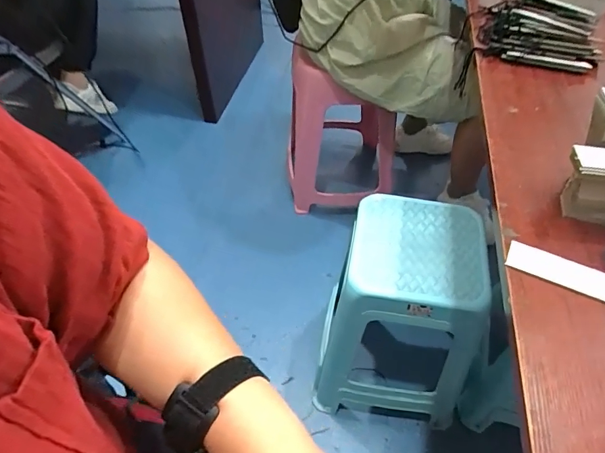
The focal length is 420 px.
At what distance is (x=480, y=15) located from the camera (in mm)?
735

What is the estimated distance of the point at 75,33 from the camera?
141.1 centimetres

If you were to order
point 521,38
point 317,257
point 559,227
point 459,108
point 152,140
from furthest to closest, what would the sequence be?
1. point 152,140
2. point 317,257
3. point 459,108
4. point 521,38
5. point 559,227

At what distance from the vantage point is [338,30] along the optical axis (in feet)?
3.125

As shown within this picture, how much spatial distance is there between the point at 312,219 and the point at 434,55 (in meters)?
0.654

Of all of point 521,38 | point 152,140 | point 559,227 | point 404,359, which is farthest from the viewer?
point 152,140

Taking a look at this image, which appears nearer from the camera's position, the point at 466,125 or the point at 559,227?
the point at 559,227

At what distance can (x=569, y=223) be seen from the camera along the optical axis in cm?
38.7

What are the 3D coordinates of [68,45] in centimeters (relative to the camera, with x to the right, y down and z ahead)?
(-70.0, -54.9, 139.9)

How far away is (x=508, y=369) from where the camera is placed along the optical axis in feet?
2.753

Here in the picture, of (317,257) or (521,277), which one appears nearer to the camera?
(521,277)

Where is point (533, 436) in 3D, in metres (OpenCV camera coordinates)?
(0.150, 0.137, 0.249)

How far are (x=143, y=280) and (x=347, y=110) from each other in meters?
1.363

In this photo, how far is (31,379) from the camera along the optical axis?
7.49 inches

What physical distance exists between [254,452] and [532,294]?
0.821ft

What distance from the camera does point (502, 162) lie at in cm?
46.3

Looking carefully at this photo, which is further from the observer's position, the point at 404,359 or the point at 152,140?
the point at 152,140

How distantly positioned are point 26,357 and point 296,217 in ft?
4.165

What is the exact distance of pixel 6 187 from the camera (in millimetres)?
209

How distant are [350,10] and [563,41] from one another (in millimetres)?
461

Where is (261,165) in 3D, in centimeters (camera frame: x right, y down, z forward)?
(-14.6, -23.0, 163.3)

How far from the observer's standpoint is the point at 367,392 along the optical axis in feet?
2.851

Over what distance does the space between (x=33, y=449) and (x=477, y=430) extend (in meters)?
0.994
